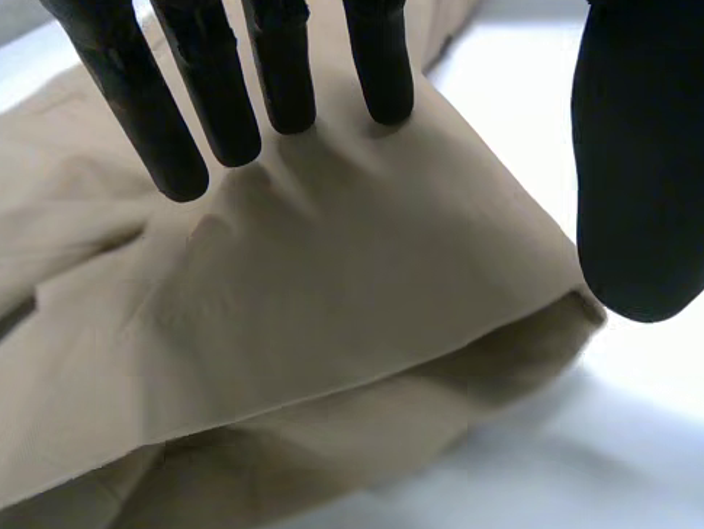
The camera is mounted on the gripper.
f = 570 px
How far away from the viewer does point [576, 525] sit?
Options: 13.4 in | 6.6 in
6.6 in
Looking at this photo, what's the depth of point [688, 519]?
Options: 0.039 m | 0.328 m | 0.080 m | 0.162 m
0.162 m
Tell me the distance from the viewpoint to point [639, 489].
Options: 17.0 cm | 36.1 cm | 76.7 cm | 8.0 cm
17.0 cm
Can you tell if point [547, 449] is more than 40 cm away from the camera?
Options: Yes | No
No
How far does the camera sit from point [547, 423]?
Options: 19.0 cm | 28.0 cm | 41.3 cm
19.0 cm
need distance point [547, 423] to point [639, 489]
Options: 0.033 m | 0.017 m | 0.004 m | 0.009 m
0.033 m
